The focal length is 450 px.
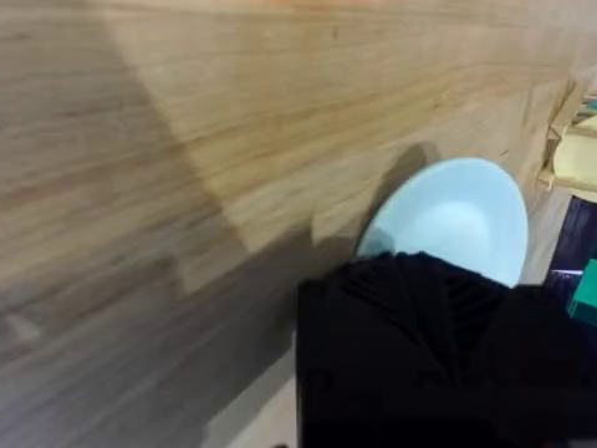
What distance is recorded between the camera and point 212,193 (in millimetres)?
118

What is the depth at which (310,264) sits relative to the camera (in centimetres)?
17.0

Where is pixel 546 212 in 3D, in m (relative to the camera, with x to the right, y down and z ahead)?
(0.386, -0.018, 0.716)

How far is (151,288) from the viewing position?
110mm

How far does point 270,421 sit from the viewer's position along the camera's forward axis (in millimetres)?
181

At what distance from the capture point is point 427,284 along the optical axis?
167mm

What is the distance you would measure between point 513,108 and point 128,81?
1.093 ft

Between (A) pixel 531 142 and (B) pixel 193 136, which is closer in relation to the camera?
(B) pixel 193 136

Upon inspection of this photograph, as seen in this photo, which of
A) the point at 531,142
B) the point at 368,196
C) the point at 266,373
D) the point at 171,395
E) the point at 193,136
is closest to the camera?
the point at 193,136

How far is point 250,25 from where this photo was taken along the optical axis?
112 millimetres

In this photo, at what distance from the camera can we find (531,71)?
0.365 m

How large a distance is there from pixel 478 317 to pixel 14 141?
0.139 meters

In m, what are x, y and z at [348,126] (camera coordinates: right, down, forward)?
(0.018, -0.035, 0.163)

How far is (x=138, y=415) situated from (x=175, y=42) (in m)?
0.094

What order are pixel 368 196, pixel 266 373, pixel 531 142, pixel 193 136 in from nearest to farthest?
pixel 193 136 → pixel 266 373 → pixel 368 196 → pixel 531 142

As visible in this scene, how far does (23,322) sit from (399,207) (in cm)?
15.3

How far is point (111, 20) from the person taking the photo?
0.274 ft

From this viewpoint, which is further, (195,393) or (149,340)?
(195,393)

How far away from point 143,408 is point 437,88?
0.186m

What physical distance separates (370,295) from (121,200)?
0.318 feet

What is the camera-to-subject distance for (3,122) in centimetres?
7.4

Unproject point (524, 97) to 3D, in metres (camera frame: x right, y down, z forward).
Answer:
(0.182, -0.102, 0.371)
